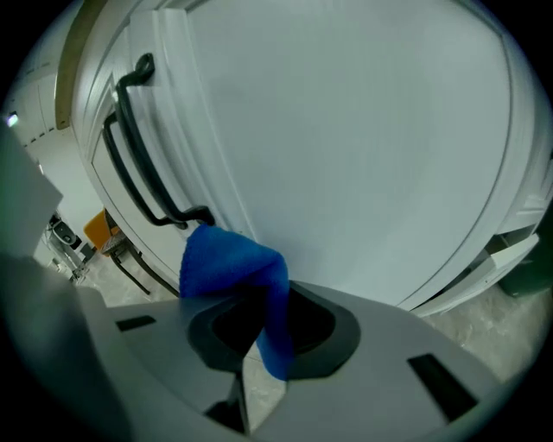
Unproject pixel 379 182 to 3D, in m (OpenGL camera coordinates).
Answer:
(0.060, 0.021, -0.063)

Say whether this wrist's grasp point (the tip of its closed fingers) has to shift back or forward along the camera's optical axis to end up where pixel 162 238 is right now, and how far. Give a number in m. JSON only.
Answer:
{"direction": "forward", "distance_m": 0.080}

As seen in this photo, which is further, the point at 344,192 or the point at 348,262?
the point at 348,262

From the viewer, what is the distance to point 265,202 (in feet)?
0.29

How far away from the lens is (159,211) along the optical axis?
0.456 feet

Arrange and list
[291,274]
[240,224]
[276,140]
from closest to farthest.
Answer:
[276,140] < [240,224] < [291,274]

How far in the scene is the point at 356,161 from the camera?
60 mm

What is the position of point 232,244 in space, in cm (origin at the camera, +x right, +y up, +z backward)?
(-3.1, -1.9, -8.8)

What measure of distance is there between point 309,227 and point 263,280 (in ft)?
0.17

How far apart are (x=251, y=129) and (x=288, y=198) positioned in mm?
46

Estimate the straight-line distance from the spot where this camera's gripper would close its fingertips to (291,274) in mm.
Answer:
51

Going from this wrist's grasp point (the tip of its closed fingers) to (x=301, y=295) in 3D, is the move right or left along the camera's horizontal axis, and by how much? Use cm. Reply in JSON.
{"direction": "right", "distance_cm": 2.3}

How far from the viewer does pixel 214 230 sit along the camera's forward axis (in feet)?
0.29

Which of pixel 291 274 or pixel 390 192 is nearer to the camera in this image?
pixel 390 192

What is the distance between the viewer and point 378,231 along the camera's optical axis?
0.09 meters

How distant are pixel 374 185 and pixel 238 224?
0.338 feet

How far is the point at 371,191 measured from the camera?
6.8cm

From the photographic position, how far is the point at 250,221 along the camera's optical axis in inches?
4.07

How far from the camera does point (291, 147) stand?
0.208 feet

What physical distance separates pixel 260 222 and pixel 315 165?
0.06 m

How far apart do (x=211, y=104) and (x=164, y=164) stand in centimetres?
6.5

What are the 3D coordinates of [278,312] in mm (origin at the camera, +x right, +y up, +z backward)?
(1, -72, -86)

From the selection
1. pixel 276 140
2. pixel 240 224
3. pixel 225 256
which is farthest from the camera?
pixel 240 224

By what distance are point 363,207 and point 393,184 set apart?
0.078 ft

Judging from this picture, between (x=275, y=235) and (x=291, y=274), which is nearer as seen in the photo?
(x=275, y=235)

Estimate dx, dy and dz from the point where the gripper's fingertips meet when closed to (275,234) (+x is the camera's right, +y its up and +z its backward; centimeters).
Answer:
(0.5, 3.9, -0.2)

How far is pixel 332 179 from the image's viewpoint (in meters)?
0.07
